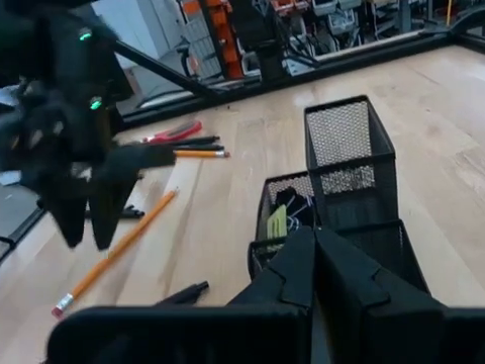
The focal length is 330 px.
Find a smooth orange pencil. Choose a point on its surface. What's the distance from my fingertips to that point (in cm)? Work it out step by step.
Where the fingertips would meet: pixel (310, 238), depth ≈ 10.9 cm
Smooth orange pencil: pixel (130, 238), depth ≈ 35.6 cm
Ahead = object depth − fingertip depth = 35.6 − 10.9 = 24.7 cm
Right of the fingertips ≈ -17.3 cm
Down from the fingertips ≈ 4.2 cm
Total distance = √(ahead² + right² + down²) = √(24.7² + (-17.3)² + 4.2²) = 30.4 cm
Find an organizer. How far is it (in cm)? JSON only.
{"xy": [351, 150], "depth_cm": 28.2}
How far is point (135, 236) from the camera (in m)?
0.358
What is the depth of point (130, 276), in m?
0.305
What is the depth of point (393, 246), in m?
0.233
